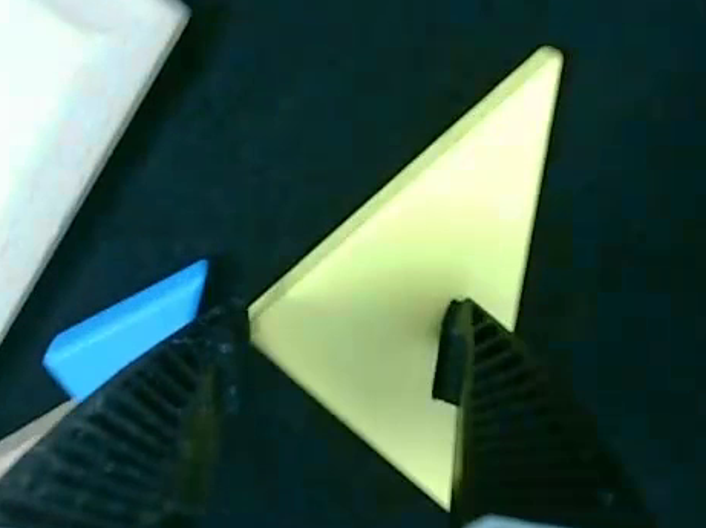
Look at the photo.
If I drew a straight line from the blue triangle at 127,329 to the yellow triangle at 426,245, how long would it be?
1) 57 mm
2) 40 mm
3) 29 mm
1) 57 mm
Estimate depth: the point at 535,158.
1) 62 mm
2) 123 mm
2) 123 mm
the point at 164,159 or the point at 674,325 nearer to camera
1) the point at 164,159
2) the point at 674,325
1) the point at 164,159
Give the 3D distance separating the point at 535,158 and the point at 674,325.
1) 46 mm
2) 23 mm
1) 46 mm
